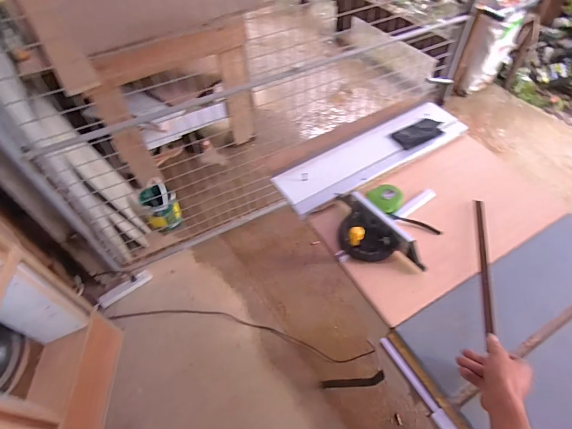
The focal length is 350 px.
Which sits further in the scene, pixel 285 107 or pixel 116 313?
pixel 285 107

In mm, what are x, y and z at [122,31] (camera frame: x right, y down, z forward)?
(-918, -1031, 2063)

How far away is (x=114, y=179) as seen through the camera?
1569 mm

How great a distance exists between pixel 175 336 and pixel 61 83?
1.049 m

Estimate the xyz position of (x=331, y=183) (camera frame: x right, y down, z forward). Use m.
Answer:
(0.124, -0.081, 0.920)

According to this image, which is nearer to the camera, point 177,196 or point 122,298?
point 122,298

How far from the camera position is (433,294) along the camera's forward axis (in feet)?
2.337

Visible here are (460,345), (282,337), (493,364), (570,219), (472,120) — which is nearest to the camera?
(493,364)

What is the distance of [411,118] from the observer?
1017 mm

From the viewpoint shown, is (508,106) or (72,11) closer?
(72,11)

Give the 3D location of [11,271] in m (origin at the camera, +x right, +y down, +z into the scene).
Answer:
(-0.696, 0.147, 0.910)

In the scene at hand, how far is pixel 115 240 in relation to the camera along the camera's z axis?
1.566 metres

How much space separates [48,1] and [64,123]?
100.4 cm

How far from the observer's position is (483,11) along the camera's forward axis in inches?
75.25

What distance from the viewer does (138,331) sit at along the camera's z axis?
1.466m

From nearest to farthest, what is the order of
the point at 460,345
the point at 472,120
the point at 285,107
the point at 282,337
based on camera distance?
1. the point at 460,345
2. the point at 282,337
3. the point at 285,107
4. the point at 472,120

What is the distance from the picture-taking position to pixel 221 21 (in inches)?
67.02

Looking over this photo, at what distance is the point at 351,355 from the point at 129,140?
141.4 cm

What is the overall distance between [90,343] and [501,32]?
263.0cm

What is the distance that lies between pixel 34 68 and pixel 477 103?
2.494 metres

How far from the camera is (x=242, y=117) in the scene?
6.976 ft

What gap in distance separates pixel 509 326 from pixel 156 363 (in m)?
1.286

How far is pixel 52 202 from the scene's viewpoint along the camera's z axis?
116.1 centimetres
